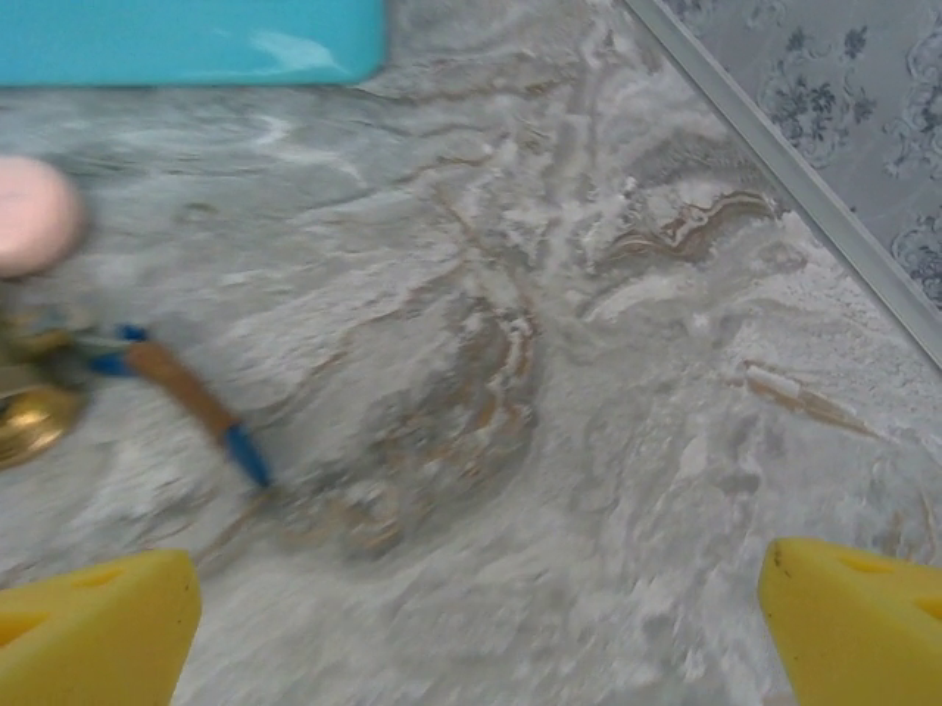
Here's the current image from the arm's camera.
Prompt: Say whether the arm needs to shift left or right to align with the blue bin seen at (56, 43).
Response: left

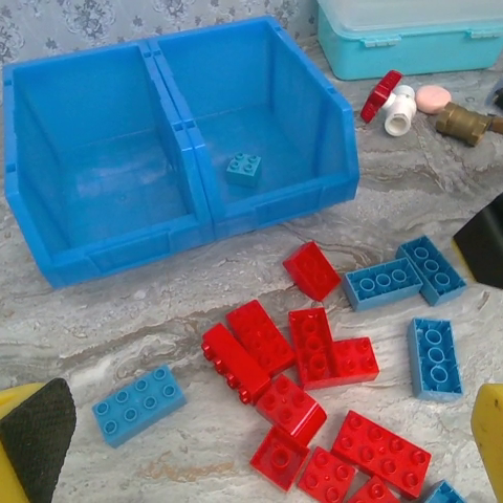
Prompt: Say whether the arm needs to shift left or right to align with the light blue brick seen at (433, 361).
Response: right

